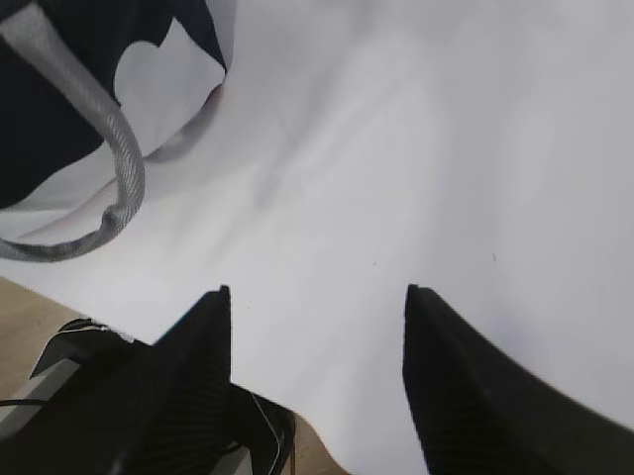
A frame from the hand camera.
Getting the TCP in line with the grey woven handle takes 115 millimeters left and 61 millimeters up.
The grey woven handle lies at roughly 199 millimeters from the camera.
